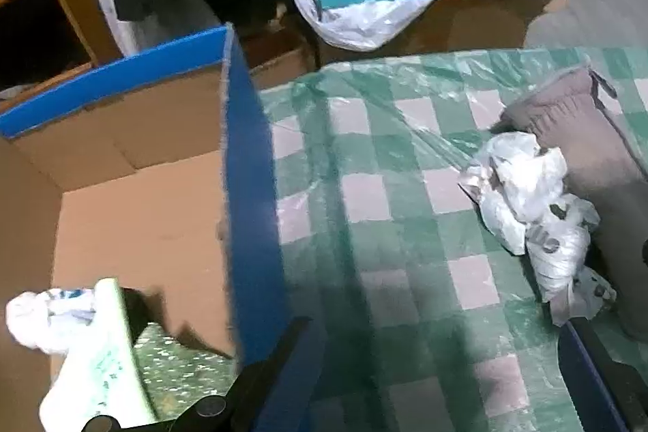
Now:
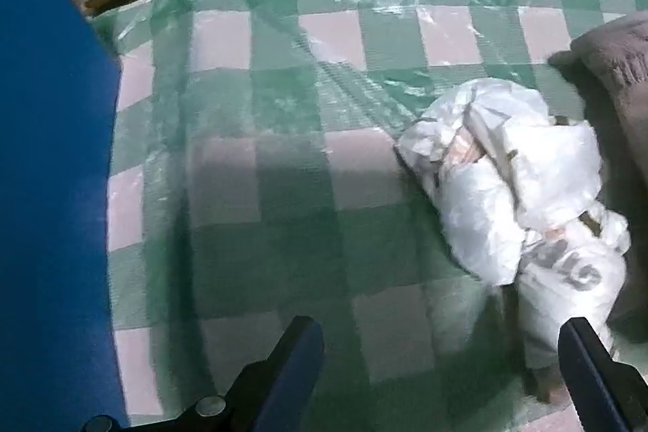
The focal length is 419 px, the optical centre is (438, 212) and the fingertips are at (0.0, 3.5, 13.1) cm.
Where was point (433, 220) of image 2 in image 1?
[482, 221]
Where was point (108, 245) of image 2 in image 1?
[280, 242]
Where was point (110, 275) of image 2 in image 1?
[283, 260]
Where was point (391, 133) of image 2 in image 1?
[460, 169]
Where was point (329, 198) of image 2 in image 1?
[430, 207]
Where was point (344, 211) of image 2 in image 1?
[439, 214]
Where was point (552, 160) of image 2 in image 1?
[531, 179]
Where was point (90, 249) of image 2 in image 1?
[271, 245]
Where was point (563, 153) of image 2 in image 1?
[539, 173]
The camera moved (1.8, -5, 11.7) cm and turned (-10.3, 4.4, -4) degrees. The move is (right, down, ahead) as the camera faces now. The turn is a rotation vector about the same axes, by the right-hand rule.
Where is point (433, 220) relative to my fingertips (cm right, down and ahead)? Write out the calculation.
Match in image 1: (482, 221)
Lens distortion: small
Without the rotation = (482, 221) rotated by (10.3, -4.4, 4) degrees = (452, 147)
Shift in y = 147 − 220 = -73 px
Pixels from centre = 147 − 212 = -65 px
Depth = (focal length × move down − pixels from centre × move ahead) / shift = (419 × (-5) − (-65) × 11.7) / (-73) = (-2095 − (-760.5)) / (-73) = -1334.5 / (-73) = 18.3 cm
Right of the camera = (x − centre x) × depth / focal length = (433 − 438) × 18.3 / 419 = -0.2 cm
Down from the camera = (y − centre y) × depth / focal length = (220 − 212) × 18.3 / 419 = 0.3 cm
Offset = (right, down, depth) − fingertips = (-0.2, 0.3, 18.3) − (0.0, 3.5, 13.1) = (-0.2, -3.2, 5.2) cm
If I closed now, would that point be between the fingertips? no
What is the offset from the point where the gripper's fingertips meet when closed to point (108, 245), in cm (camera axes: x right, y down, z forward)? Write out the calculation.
Match in image 1: (280, 242)
Lens distortion: too large to triangulate
Estimated depth ≈ 13.9 cm
Right of the camera ≈ -14.3 cm
Down from the camera ≈ 1.4 cm
Offset = (right, down, depth) − fingertips = (-14.3, 1.4, 13.9) − (0.0, 3.5, 13.1) = (-14.3, -2.1, 0.8) cm
If I closed now, would that point be between the fingertips? no
